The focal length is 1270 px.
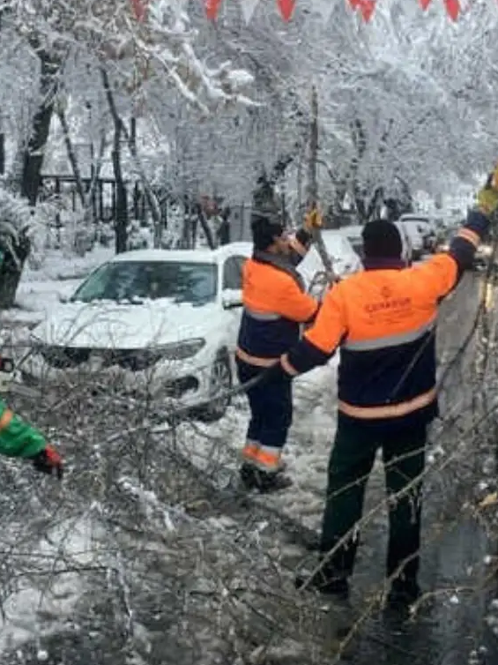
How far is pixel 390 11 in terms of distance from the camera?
12.4m

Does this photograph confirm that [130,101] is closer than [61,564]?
No

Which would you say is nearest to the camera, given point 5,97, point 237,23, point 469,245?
point 469,245

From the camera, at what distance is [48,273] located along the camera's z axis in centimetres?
2522

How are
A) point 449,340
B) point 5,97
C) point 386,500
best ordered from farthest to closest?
point 5,97 → point 449,340 → point 386,500

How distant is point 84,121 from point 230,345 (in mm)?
14399

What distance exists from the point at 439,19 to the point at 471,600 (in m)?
13.8

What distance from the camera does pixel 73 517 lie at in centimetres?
585

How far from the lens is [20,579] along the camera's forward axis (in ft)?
20.0

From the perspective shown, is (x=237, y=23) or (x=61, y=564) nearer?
(x=61, y=564)

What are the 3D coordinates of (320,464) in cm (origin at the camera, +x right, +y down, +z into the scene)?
(52, 96, 926)

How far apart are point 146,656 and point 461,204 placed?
33.0 m

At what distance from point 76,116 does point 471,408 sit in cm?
2068

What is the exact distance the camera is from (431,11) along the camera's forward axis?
16.3 m

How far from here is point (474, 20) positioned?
1765 centimetres

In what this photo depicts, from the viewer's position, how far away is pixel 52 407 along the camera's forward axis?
6.66 metres

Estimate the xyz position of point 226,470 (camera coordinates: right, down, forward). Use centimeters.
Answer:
(-13, 80, 739)

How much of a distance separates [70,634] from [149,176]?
2271 centimetres

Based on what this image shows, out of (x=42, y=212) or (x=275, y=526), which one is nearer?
(x=275, y=526)

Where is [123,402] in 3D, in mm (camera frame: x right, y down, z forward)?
(-647, 361, 6558)

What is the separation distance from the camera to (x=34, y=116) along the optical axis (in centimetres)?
1911

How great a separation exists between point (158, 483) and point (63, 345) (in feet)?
7.59

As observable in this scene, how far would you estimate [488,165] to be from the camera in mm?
28397
